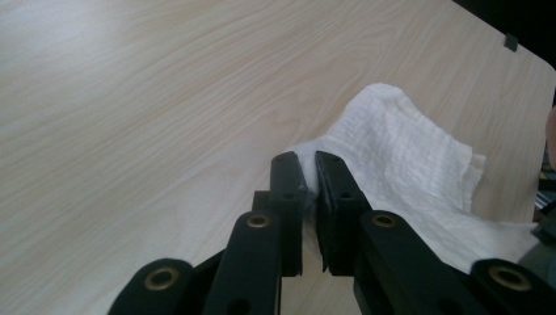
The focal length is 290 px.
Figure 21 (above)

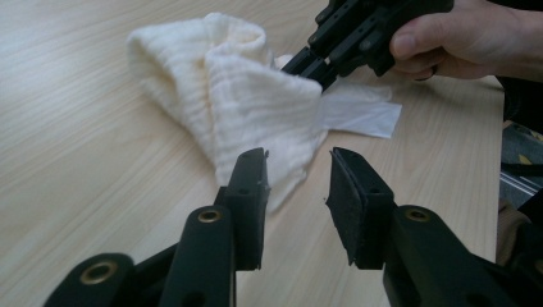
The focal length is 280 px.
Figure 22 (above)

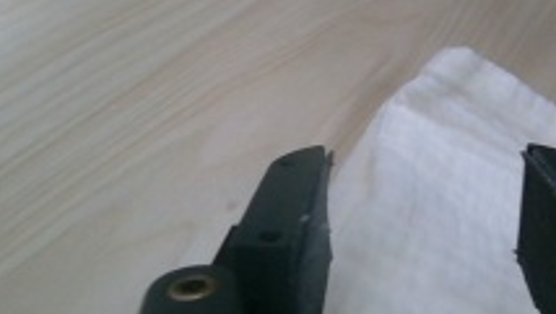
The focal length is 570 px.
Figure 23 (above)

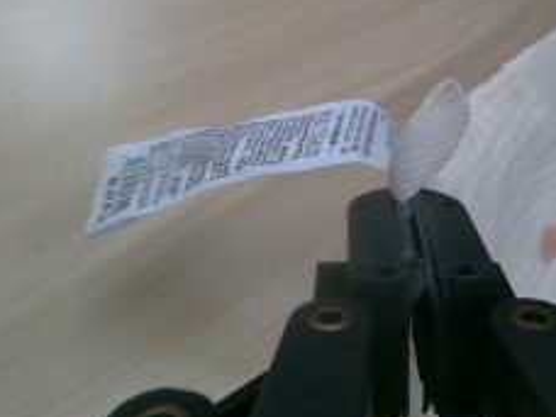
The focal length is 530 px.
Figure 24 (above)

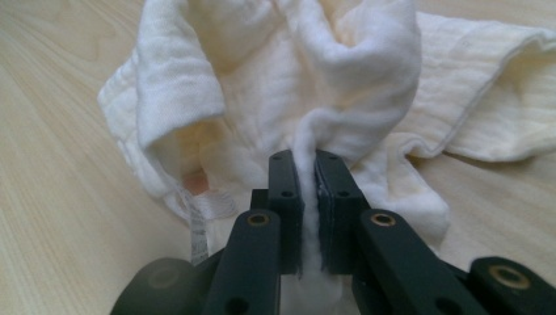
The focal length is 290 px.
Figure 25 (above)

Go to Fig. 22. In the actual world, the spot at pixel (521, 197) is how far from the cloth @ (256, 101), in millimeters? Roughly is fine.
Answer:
Roughly 1472 millimeters in a straight line.
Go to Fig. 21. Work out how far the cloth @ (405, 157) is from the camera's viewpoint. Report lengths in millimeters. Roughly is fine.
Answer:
Somewhere near 270 millimeters.
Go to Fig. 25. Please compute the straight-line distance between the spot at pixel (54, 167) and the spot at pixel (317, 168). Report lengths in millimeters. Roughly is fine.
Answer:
I get 144 millimeters.
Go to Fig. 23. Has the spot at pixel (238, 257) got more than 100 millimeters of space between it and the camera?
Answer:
No.
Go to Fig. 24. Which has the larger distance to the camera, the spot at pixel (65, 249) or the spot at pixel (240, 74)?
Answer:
It would be the spot at pixel (240, 74).
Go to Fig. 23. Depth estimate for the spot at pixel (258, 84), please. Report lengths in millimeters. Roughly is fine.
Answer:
It's roughly 223 millimeters from the lens.
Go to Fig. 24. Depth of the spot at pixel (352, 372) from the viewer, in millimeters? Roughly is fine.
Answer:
I'd estimate 61 millimeters.
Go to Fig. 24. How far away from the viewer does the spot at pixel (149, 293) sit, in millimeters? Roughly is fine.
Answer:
The depth is 177 millimeters.
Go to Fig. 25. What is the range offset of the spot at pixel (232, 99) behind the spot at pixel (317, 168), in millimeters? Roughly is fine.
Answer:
My estimate is 41 millimeters.
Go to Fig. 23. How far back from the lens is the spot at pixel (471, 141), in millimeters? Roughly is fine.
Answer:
Roughly 200 millimeters.
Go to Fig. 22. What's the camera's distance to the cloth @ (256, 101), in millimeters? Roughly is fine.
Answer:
About 181 millimeters.
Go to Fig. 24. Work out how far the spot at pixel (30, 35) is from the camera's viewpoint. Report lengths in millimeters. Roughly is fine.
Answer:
Somewhere near 237 millimeters.
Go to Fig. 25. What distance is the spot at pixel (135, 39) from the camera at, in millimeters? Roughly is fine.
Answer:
Close to 189 millimeters.
